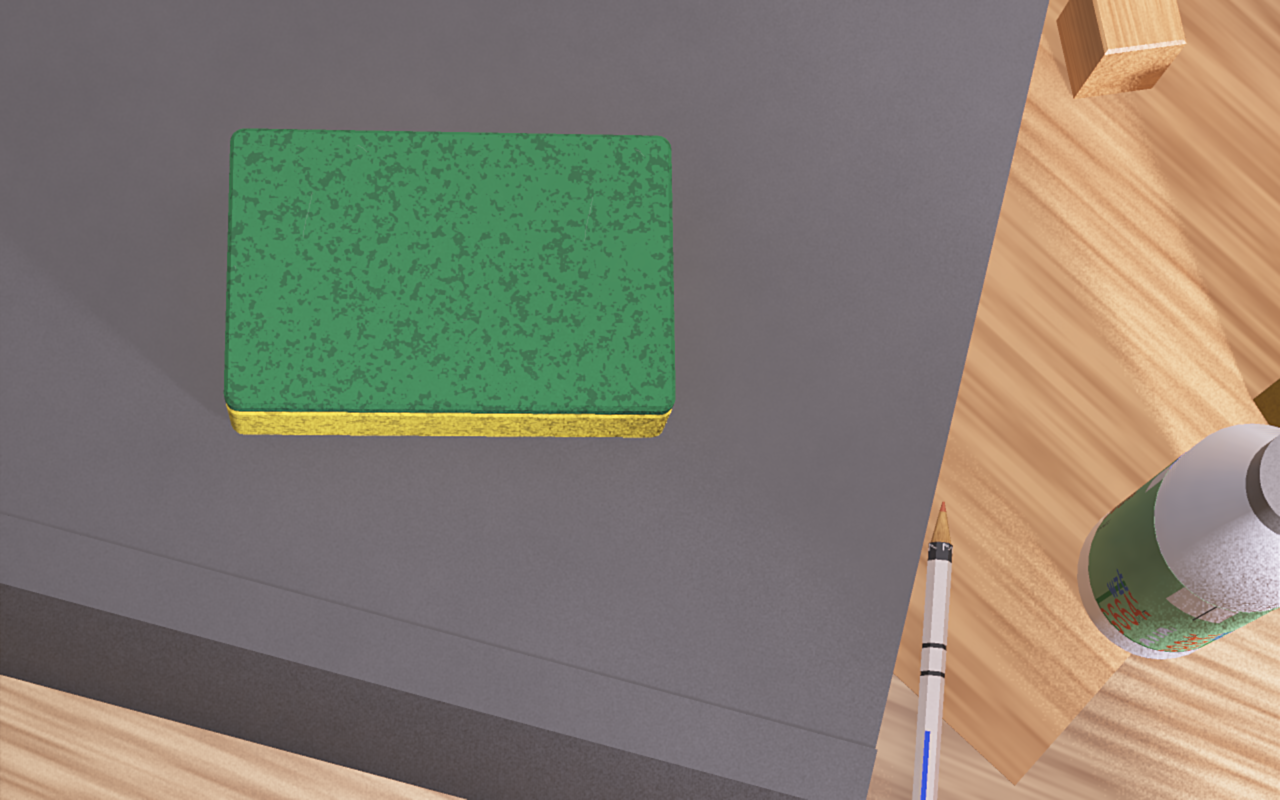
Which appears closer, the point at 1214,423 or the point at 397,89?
the point at 397,89

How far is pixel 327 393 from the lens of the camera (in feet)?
2.067

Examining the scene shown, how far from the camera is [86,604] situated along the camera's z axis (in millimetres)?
643

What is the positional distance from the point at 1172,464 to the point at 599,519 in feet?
0.729

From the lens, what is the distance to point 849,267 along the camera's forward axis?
681mm

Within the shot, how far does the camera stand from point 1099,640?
88.2cm

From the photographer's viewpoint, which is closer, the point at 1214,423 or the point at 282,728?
the point at 282,728

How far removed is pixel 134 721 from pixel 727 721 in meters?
0.270

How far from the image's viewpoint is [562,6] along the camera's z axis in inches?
27.22

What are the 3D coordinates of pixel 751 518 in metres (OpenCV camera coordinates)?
(0.028, 0.029, 0.663)

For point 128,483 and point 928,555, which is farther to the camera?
point 928,555

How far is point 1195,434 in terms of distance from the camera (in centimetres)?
90.2

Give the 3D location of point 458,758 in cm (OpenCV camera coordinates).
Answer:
(-5.1, 10.1, 74.9)

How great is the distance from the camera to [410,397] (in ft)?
2.072

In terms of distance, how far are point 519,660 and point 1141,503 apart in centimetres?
25.0

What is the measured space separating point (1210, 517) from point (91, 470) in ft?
1.047

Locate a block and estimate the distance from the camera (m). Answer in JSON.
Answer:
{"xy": [1118, 44], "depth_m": 0.886}

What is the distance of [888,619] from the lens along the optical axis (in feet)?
2.164
